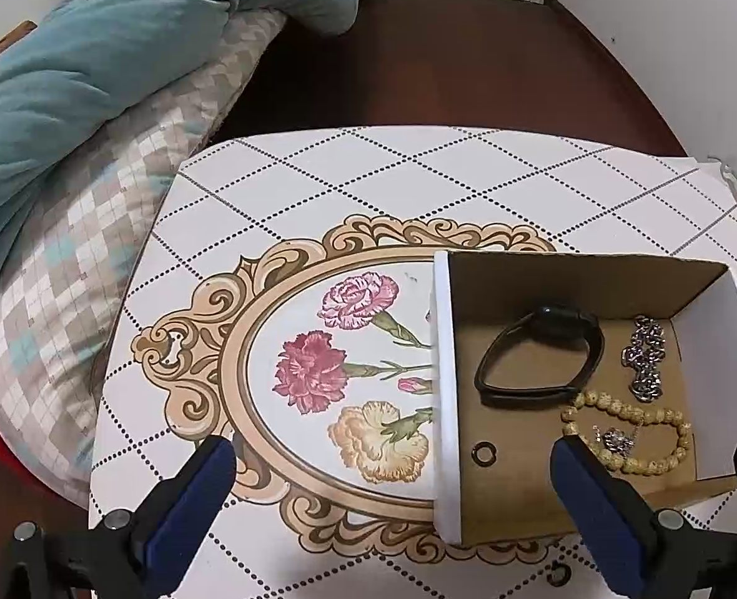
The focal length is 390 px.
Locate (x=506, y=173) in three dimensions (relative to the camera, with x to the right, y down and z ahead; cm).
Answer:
(10.5, -9.9, 27.2)

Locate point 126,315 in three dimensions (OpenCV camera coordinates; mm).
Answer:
(-182, 9, 247)

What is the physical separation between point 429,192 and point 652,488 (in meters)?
0.249

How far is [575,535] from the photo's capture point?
156 millimetres

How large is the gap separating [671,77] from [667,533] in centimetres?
132.3

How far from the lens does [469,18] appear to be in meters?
1.339

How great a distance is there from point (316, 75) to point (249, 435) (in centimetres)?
125.8

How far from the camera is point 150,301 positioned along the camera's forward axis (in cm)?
24.9

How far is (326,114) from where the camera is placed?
1017mm

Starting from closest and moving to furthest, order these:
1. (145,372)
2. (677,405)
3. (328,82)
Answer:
(677,405) < (145,372) < (328,82)

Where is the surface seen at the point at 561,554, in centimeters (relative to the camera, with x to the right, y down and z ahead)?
(10.2, 13.5, 15.2)

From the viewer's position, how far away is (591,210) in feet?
0.827

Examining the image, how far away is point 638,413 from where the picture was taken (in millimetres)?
175

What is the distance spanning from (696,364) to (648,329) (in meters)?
0.042

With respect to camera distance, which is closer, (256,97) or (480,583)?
(480,583)

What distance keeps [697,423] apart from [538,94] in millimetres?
1188

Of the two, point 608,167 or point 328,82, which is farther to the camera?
point 328,82

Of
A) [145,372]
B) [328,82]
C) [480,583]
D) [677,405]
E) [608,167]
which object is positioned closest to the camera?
[480,583]

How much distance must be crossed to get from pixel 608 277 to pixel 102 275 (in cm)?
36.1

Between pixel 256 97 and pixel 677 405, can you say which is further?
pixel 256 97

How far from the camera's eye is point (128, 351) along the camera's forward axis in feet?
0.761

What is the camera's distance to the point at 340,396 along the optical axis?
207 millimetres

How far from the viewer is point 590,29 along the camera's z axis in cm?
114.6
